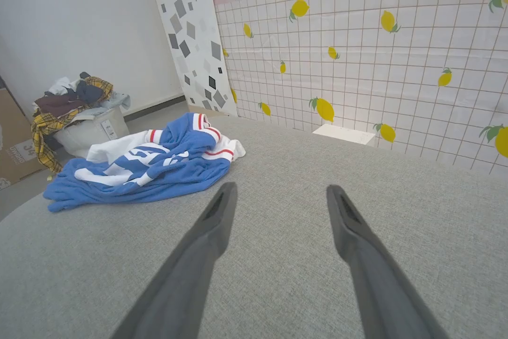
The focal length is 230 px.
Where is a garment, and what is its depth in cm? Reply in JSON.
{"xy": [154, 165], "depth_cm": 29.6}
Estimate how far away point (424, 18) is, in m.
0.615
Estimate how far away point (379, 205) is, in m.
0.252
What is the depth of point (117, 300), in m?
0.201
